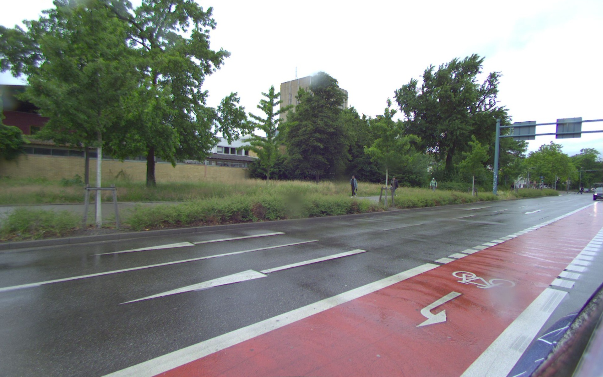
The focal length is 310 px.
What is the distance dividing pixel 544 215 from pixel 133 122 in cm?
2026

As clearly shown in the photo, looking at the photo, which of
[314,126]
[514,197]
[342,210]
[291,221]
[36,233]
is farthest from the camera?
[514,197]

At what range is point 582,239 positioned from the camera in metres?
8.95

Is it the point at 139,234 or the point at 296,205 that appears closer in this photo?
the point at 139,234

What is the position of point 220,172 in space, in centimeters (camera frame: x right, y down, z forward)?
(-831, -134, 3344)

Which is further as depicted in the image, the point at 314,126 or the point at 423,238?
the point at 314,126

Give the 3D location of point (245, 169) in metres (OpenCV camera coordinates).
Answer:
(-5.93, -1.67, 35.58)

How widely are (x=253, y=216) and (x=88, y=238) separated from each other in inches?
193

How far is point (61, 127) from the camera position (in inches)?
542

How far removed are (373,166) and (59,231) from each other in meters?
37.1

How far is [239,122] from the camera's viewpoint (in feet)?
69.3

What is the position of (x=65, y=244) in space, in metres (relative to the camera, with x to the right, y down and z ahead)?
(-5.21, 1.29, 7.00)

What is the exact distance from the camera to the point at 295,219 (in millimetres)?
11783

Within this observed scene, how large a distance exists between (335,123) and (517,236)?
67.5 feet

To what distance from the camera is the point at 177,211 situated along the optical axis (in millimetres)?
9459

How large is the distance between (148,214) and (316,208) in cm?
639

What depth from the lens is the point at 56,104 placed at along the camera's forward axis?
23.3ft

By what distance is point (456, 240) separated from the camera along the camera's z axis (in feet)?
28.0

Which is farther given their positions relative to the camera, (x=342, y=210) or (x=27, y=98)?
(x=342, y=210)

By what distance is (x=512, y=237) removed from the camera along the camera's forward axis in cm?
915

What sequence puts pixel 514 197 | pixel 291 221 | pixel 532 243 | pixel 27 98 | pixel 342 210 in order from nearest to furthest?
pixel 27 98
pixel 532 243
pixel 291 221
pixel 342 210
pixel 514 197

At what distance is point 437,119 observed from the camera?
42.9 m

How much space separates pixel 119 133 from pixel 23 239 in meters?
7.73
